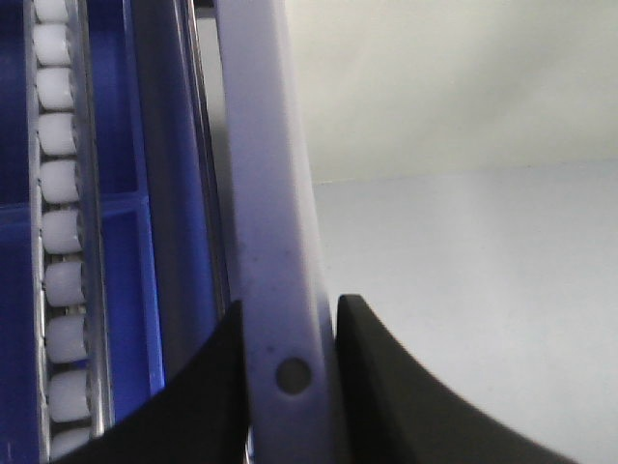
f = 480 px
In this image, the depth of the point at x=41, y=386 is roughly 11 in.
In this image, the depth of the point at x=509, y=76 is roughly 10 in.
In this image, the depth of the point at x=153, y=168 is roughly 13 in.
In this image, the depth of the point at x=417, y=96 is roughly 10 in.
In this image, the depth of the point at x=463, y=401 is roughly 3 in.
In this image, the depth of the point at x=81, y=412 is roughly 11 in.
